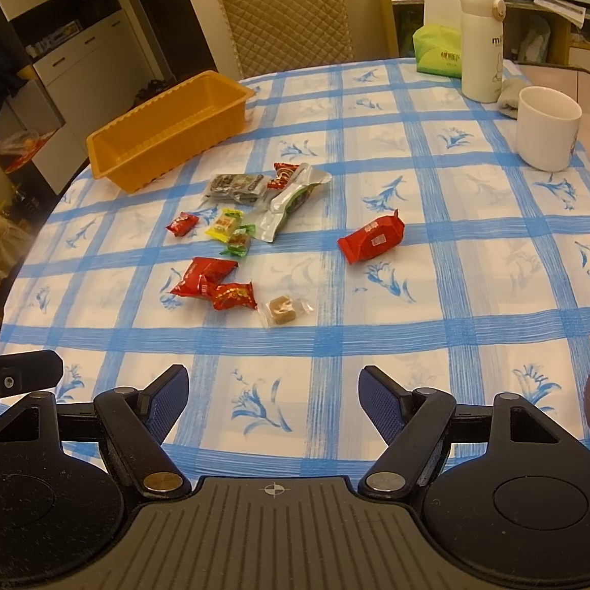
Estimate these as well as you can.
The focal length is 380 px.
How big is the small red foil candy at x=383, y=233 along its longest side in cm? -> 6.5
If I'm looking through this camera, how far away is the small red foil candy at x=383, y=233 in cm? -> 34.3
